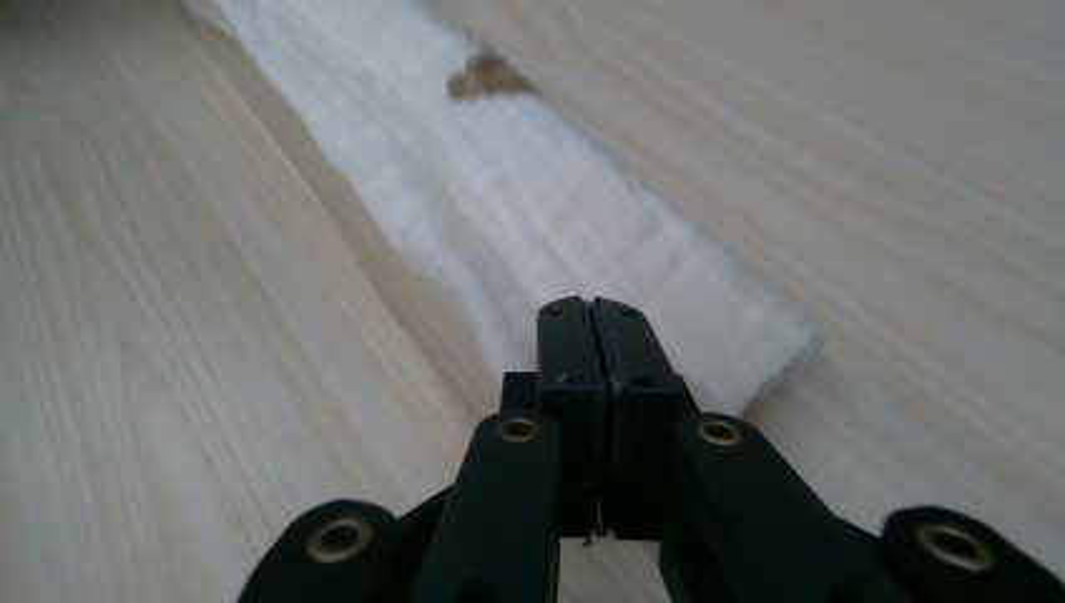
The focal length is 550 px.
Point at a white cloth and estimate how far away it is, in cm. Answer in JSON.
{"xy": [523, 219], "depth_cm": 14.3}
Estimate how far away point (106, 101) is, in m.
0.218
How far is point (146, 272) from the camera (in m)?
0.169
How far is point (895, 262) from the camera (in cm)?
15.2
